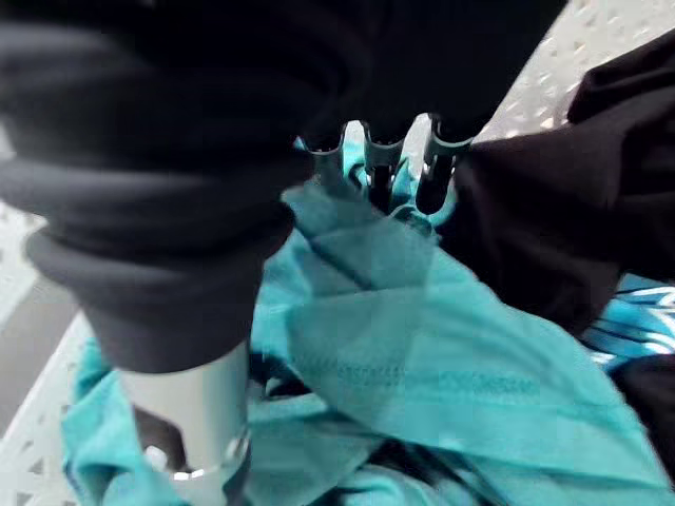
Can you tell how far point <186, 408> is from the camera? Measure in metres.
approx. 0.064m
Report the depth value at point <27, 250>. Measure in metres.
approx. 0.050m
Along the viewing direction, how far away is point <41, 78>? Measure in metres.
approx. 0.037m
how much further is point <358, 114> than point <119, 203> from the cam
Measure in metres.
approx. 0.036m
what is distance of point <129, 266> to the camera
Measure in metres.
approx. 0.048m
